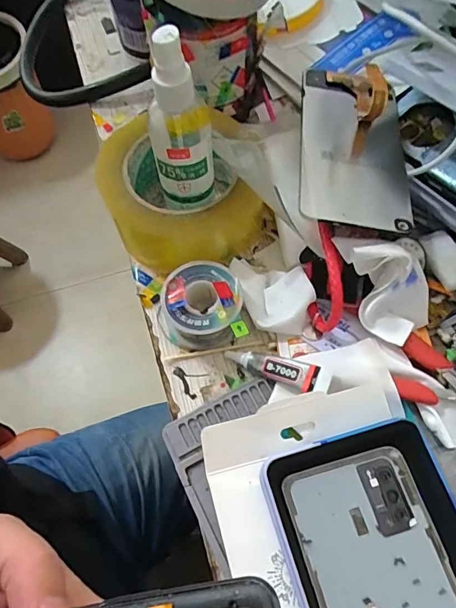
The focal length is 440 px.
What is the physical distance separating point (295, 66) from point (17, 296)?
1024 mm

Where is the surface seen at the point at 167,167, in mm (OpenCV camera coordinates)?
(-40, -88, 298)

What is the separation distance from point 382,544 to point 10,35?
4.609 feet

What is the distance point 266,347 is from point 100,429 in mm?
320

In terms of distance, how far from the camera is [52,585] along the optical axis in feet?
0.51

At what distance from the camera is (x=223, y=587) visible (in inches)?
5.74

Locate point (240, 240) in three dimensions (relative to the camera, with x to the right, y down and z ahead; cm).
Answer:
(0.9, -4.7, 34.3)

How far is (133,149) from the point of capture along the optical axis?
336mm

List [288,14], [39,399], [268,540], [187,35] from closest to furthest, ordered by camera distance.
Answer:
1. [268,540]
2. [187,35]
3. [288,14]
4. [39,399]

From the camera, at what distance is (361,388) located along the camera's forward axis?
26.9 cm

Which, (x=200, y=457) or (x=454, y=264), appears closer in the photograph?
(x=200, y=457)

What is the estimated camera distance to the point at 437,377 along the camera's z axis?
0.920ft

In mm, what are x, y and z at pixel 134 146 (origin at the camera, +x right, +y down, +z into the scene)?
(-69, -115, 336)

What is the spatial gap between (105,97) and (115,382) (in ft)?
2.60

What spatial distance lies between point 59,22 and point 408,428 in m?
0.49

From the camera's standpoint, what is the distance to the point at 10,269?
48.37 inches

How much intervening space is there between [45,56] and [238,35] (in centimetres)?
29.0

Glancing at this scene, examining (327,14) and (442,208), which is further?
(327,14)

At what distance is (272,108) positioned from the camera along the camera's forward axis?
15.69 inches

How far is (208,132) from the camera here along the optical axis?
28.8 cm

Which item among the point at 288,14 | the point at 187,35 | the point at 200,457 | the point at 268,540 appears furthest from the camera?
the point at 288,14

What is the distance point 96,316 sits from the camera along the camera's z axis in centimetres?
117.4

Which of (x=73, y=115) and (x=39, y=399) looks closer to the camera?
(x=39, y=399)
